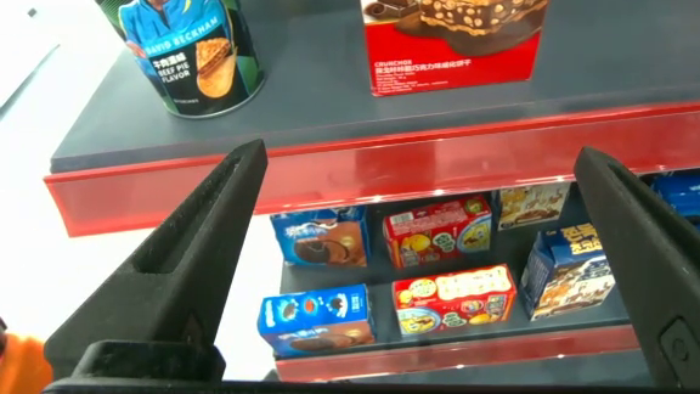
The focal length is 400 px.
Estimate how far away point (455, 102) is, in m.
0.228
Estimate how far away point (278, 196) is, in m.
0.230
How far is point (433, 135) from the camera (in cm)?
21.6
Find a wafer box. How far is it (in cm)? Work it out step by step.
Location: (455, 9)
Endpoints: (365, 26), (541, 26)
Span in pixels = 541 - 365 = 176 px
Physical span ≈ 9.3 cm
Depth = focal length × physical span / span in pixels = 400 × 9.3 / 176 = 21.1 cm
